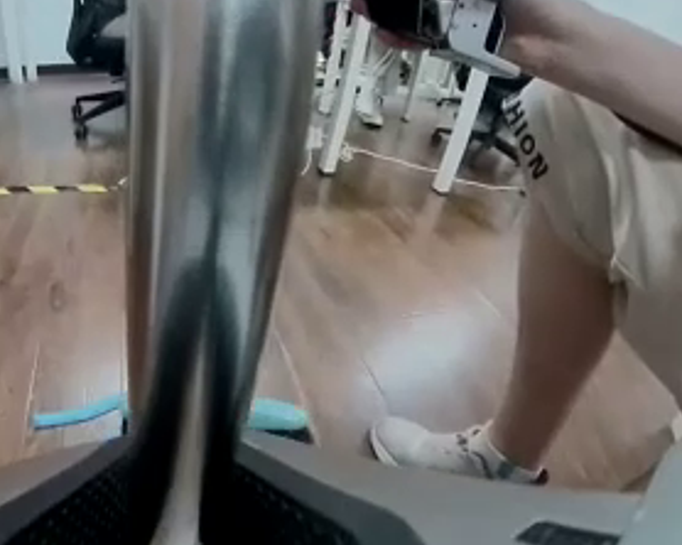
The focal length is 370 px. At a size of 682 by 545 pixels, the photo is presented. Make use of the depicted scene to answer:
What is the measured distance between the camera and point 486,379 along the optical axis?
0.95m

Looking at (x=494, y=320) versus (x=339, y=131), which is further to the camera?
(x=339, y=131)

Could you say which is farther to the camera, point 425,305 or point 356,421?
point 425,305

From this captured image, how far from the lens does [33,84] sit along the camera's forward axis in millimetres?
1783

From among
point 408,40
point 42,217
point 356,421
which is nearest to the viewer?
point 408,40

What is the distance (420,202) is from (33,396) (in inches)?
61.05

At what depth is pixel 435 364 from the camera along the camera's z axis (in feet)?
3.05

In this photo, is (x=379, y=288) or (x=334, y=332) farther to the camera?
(x=379, y=288)

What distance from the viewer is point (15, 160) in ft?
3.29

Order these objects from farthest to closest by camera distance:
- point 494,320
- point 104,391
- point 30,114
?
1. point 30,114
2. point 494,320
3. point 104,391

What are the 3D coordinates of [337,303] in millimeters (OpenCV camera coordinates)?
(-8, 77, 975)

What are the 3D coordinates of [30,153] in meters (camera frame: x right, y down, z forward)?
(-1.199, -0.493, 1.078)

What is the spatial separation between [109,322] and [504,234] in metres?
1.58

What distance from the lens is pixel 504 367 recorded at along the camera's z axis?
3.330ft

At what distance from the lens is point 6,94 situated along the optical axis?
5.046ft

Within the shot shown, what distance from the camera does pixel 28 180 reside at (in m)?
0.94

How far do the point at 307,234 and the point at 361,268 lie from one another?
0.20m

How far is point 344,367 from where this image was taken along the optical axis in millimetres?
822

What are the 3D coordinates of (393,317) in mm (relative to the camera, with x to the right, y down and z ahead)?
(135, 114, 1008)

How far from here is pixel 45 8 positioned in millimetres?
1678

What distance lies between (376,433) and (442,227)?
1.00 m

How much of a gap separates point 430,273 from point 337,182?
1.909 feet

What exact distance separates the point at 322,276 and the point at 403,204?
27.09 inches
